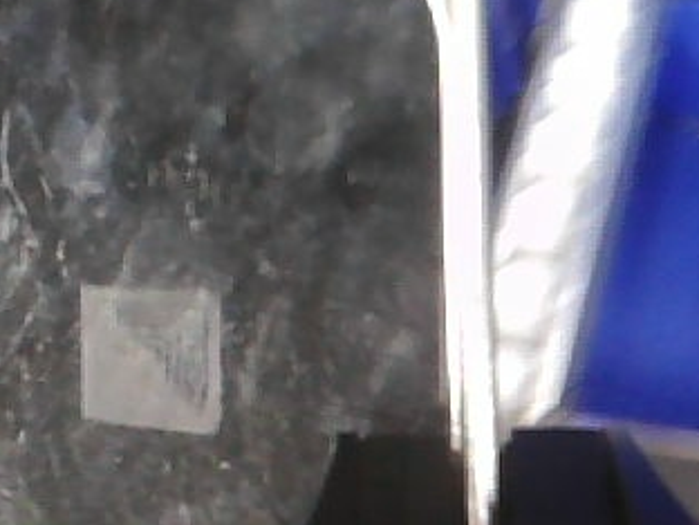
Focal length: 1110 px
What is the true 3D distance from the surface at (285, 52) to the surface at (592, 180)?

Roughly 278mm.

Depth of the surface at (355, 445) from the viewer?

The surface at (355, 445) sits about 112mm away.

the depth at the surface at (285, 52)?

Depth: 159mm.

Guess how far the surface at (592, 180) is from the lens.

It's 417mm away.

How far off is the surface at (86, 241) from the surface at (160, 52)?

Straight line: 30mm.

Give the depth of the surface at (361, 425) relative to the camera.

The surface at (361, 425) sits about 151mm away.

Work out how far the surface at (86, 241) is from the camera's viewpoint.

Around 168mm.

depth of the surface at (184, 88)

Around 164mm.

